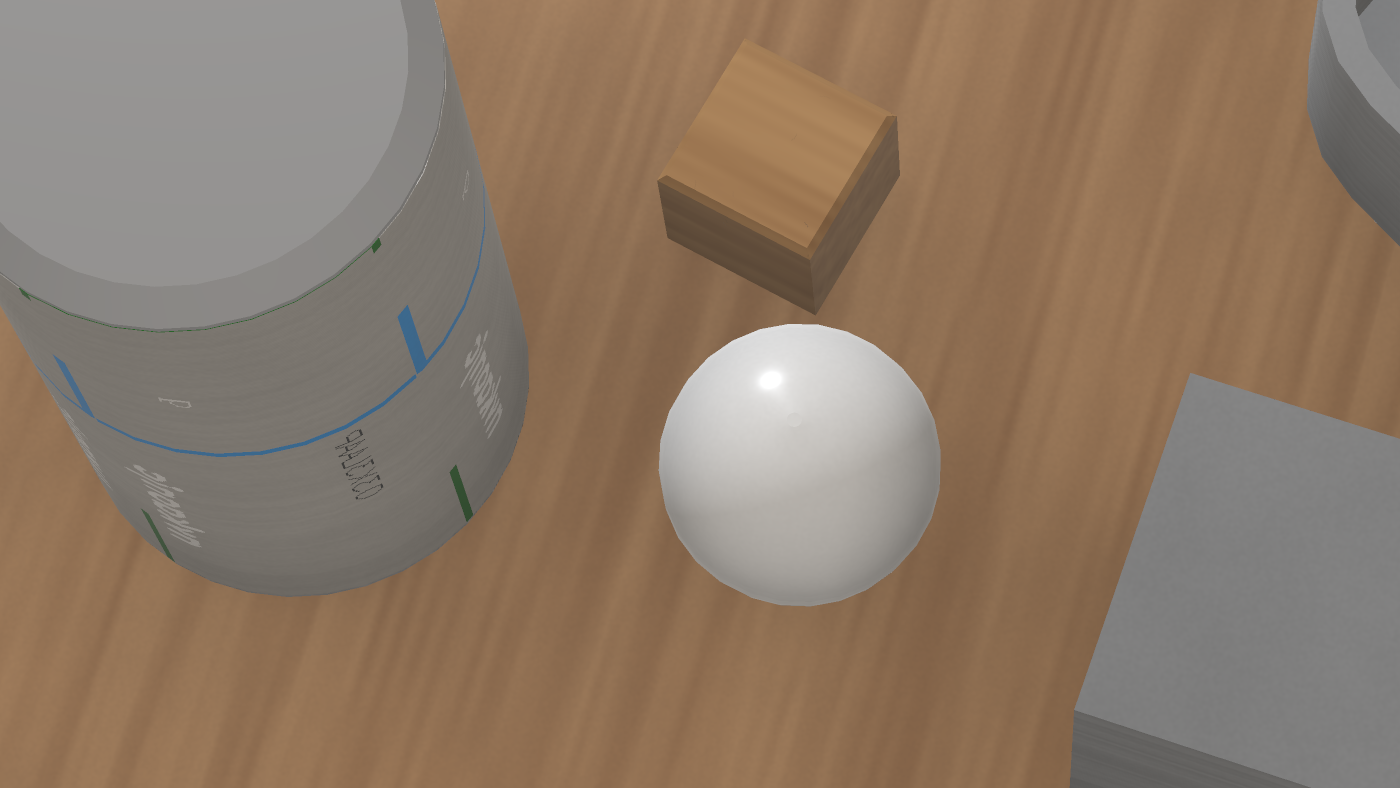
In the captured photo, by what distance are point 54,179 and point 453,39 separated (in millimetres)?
145

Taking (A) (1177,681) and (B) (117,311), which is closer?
(B) (117,311)

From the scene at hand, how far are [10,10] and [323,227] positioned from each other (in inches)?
1.96

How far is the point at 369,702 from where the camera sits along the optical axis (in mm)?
692

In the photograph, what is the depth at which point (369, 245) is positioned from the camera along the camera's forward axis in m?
0.588

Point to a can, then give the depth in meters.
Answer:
(261,277), 0.584 meters

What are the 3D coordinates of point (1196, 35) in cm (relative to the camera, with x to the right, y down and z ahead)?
(7.4, -5.4, 71.8)

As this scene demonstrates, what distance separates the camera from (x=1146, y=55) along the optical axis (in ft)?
2.353

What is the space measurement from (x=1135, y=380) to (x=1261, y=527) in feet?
0.211

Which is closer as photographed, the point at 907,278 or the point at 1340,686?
the point at 1340,686

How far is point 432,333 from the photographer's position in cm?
62.9

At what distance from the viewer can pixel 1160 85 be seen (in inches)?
28.17

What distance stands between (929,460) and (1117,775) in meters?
0.051

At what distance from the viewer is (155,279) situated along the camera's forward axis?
1.914ft

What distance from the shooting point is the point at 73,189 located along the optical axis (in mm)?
588

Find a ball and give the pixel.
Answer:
(800, 465)

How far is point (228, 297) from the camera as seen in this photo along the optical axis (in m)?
0.584

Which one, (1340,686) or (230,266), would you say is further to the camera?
(1340,686)

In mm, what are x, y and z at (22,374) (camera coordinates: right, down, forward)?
(-100, -3, 711)
